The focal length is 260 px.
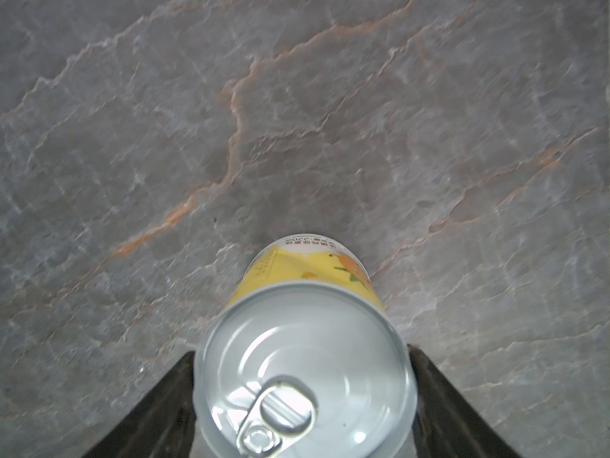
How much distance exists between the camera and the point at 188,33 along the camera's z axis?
121 mm

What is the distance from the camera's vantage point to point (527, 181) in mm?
138

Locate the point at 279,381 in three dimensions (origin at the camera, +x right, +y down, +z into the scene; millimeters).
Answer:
(-8, 47, 88)

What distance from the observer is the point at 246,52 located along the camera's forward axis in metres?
0.123

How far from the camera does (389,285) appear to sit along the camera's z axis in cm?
14.8

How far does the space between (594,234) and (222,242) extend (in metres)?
0.206

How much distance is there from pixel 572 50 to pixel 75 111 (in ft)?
0.820

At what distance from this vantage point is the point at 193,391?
0.093 meters

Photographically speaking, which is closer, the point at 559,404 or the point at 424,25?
the point at 424,25

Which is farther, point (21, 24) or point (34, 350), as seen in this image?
point (34, 350)

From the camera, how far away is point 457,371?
0.160 m

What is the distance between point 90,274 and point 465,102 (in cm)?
21.8

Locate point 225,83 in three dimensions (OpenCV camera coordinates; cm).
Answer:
(-3.9, -6.8, 12.6)

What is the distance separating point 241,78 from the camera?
12.6 cm

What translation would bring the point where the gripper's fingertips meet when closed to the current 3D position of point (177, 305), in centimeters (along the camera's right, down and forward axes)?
(-7.1, -0.7, 5.2)

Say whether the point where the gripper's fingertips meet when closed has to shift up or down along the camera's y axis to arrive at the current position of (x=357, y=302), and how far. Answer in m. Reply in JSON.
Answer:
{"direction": "up", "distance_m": 0.025}

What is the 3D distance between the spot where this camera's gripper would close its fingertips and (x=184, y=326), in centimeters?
8.7

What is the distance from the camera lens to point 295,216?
5.49 inches

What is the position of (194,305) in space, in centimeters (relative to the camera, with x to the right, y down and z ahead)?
(-6.3, 4.1, 14.8)

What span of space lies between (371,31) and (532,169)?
10.8cm

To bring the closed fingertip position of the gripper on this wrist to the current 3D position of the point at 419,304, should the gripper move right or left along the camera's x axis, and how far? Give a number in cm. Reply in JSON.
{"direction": "right", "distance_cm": 6.7}

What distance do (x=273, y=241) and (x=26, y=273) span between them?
0.455ft

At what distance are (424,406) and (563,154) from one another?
0.474ft

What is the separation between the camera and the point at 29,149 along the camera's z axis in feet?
0.427

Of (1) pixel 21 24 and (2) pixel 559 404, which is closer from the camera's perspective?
(1) pixel 21 24
